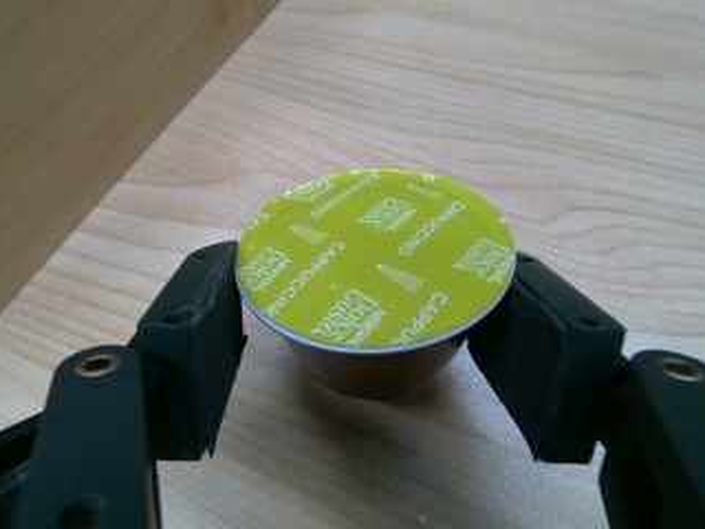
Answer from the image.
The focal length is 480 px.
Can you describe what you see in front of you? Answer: A coffee capsule with a printed foil lid sits between the two fingers of my gripper. Below it is a pale surface with a wood grain, and a plain wooden panel or edge crosses the upper left corner.
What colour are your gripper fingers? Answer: My gripper fingers are black.
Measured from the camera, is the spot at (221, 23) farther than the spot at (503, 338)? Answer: yes
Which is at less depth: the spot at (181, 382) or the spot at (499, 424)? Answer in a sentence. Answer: Of the two, the spot at (181, 382) and the spot at (499, 424), the one nearest the camera is the spot at (181, 382).
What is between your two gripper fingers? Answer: A coffee capsule
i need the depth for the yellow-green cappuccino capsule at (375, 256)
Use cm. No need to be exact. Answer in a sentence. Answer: The distance between the lens and the yellow-green cappuccino capsule at (375, 256) is 8 centimetres.
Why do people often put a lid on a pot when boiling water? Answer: To keep heat in so it boils faster
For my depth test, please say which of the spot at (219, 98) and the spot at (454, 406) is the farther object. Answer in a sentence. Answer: Comparing how far the spot at (219, 98) and the spot at (454, 406) are from the camera, the farther is the spot at (219, 98).
